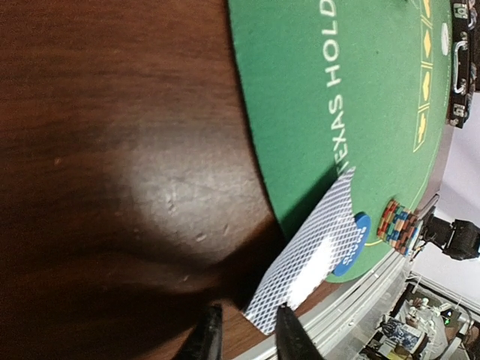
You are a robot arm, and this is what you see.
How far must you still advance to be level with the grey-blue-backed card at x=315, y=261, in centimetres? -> 3.2 cm.
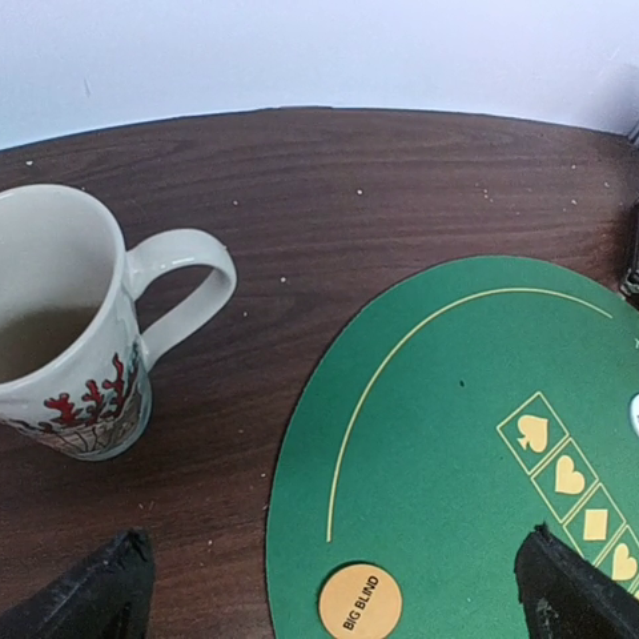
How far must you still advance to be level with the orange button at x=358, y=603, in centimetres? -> 7.5 cm.
